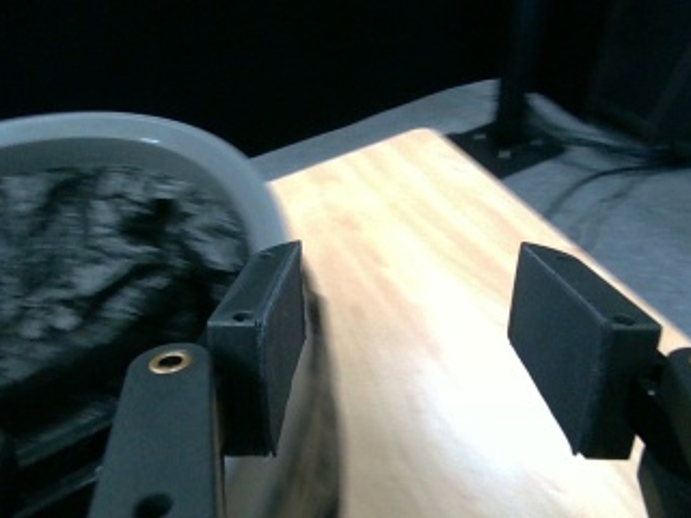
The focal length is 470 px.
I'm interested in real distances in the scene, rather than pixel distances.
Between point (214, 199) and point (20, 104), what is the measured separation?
126.8 centimetres

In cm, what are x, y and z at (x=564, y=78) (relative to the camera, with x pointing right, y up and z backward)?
(66.8, 54.9, -139.8)

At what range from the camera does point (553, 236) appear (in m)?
0.525

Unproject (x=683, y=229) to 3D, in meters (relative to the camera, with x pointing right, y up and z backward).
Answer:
(0.967, 0.084, -1.298)

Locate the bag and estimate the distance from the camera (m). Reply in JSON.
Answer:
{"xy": [44, 260], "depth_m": 0.219}

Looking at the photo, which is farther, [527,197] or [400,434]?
[527,197]

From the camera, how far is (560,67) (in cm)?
139.3

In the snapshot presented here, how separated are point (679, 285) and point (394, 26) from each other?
3.632 ft

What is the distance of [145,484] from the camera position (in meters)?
0.050

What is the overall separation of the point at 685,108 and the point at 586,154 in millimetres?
336

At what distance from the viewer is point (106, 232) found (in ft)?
0.690

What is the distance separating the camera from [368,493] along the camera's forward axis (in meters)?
0.363

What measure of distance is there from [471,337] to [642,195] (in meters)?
1.291

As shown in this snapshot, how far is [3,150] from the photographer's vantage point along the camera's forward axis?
22.3 centimetres

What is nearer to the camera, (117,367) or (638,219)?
(117,367)

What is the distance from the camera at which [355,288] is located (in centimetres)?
51.2

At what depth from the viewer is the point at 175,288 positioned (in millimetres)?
187

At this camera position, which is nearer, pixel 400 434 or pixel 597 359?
pixel 597 359
